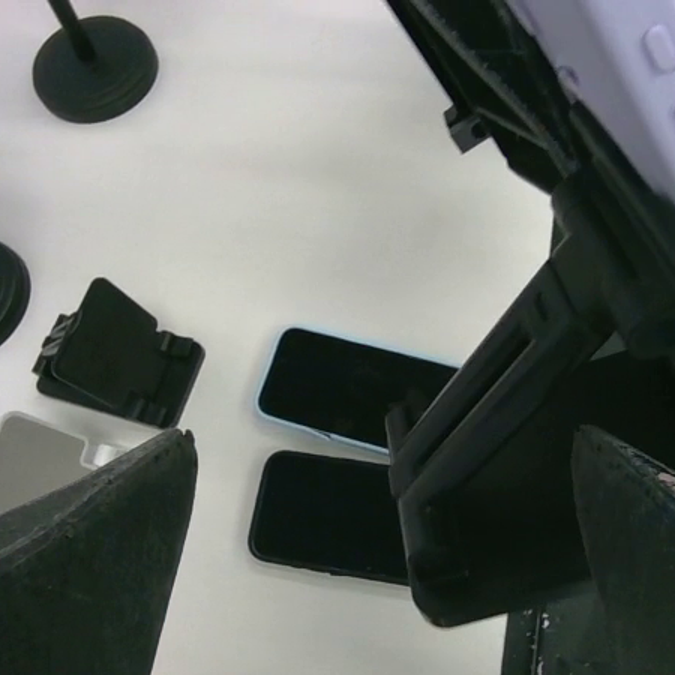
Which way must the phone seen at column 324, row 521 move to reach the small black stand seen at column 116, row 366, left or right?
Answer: left
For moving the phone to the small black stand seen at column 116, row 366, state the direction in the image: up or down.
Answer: up
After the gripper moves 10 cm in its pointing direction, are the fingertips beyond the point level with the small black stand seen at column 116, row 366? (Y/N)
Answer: N
